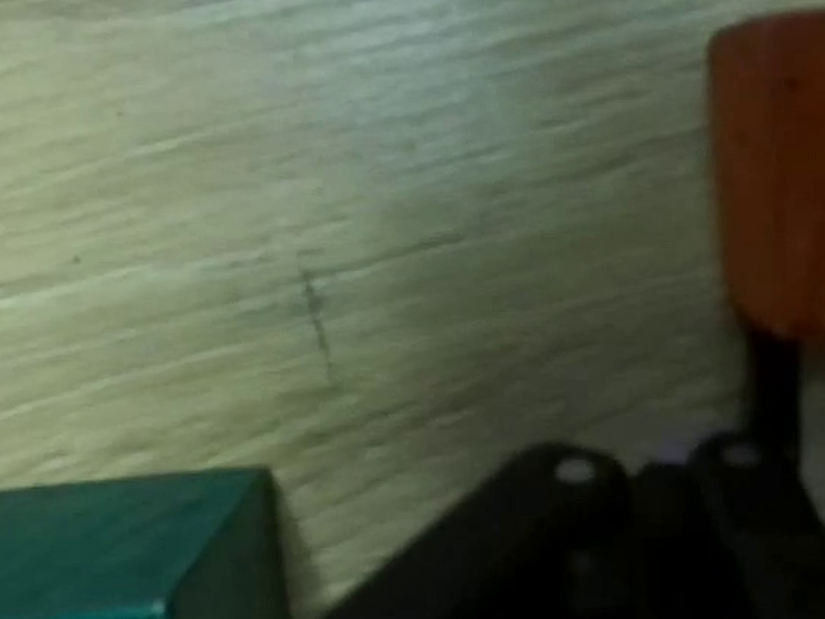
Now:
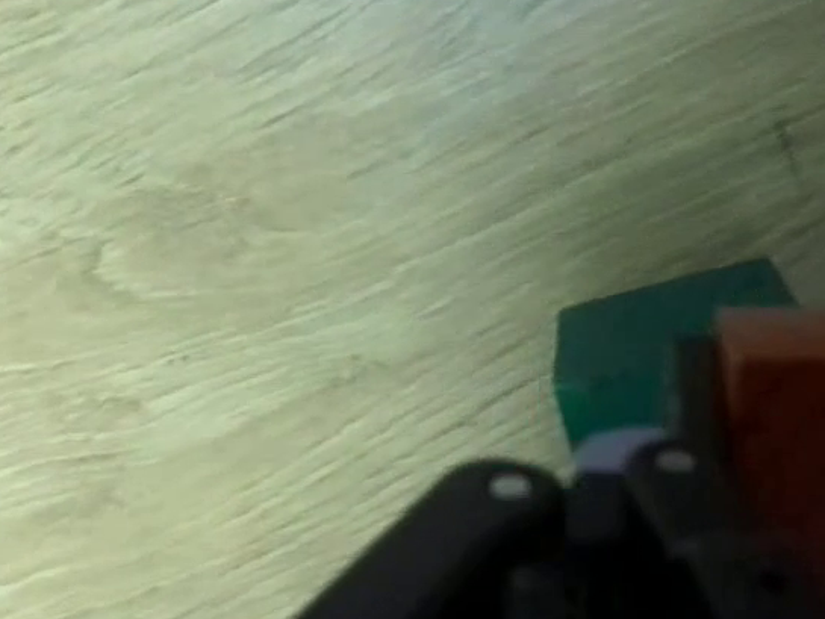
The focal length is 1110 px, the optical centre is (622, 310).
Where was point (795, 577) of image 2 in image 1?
on the gripper
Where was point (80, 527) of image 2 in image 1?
out of view
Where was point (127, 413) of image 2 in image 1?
out of view
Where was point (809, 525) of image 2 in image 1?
moved
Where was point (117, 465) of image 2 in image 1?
out of view
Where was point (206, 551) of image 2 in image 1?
out of view
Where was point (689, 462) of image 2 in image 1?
on the gripper
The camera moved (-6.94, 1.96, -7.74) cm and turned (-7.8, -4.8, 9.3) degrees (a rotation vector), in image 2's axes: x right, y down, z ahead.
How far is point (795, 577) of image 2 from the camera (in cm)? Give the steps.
In image 1: it moves with the camera, so can't triangulate
Estimated depth ≈ 9.8 cm
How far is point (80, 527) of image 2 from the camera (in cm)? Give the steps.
In image 1: out of view, so can't triangulate
Estimated depth ≈ 26.9 cm
